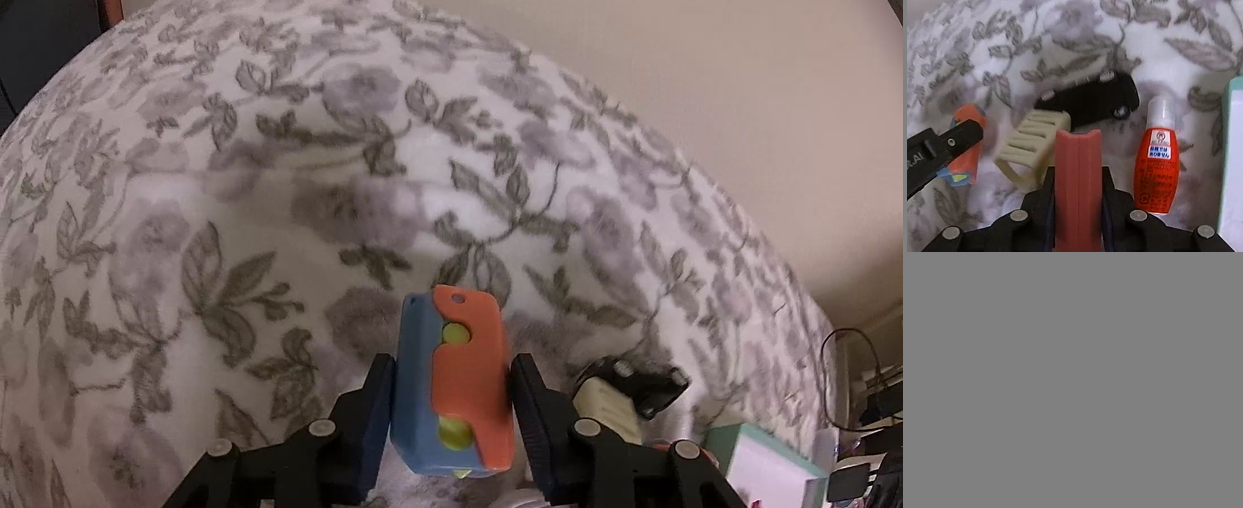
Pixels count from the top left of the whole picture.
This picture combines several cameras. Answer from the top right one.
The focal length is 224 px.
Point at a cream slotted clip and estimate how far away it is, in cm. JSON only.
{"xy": [1031, 146], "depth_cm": 12.6}
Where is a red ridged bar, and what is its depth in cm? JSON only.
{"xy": [1078, 193], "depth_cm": 9.2}
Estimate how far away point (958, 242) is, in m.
0.060
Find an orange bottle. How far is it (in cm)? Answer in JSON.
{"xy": [1158, 168], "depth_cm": 12.1}
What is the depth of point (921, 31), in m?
0.456
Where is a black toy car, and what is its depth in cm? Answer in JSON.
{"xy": [1093, 99], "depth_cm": 14.7}
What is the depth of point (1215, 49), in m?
0.146
